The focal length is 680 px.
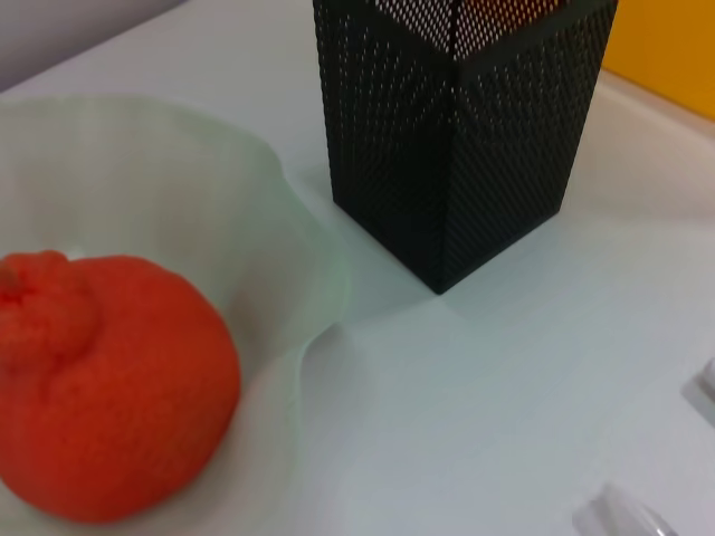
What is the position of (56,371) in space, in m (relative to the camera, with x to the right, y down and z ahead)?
(-0.079, 0.027, 0.185)

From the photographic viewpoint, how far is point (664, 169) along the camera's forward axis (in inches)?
12.26

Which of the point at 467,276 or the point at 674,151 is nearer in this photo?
the point at 467,276

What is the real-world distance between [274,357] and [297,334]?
0.052 feet

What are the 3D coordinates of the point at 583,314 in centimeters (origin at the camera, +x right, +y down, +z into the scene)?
(9.1, 1.7, 26.6)

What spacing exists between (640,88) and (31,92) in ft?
1.04

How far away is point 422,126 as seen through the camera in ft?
0.71

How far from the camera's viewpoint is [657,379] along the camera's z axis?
0.811ft

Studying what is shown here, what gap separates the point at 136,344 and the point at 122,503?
0.154 feet

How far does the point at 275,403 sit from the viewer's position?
0.22m

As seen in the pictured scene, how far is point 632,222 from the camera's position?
29.3 centimetres

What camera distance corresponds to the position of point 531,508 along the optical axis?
0.725 ft

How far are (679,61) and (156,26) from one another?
280 mm

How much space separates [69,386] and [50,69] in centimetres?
25.8

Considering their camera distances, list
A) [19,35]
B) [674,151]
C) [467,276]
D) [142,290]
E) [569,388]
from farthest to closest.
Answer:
[19,35]
[674,151]
[467,276]
[569,388]
[142,290]

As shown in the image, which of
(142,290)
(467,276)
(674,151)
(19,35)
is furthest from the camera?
(19,35)

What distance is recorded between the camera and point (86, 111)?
0.28 m

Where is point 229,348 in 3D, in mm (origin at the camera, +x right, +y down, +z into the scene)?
(-40, 26, 228)

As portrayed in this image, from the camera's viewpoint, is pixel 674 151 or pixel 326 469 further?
pixel 674 151

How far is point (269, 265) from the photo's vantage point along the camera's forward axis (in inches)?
9.64

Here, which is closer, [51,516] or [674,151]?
[51,516]

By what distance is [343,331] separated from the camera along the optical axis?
26.6cm

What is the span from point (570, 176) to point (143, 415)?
21.4 centimetres
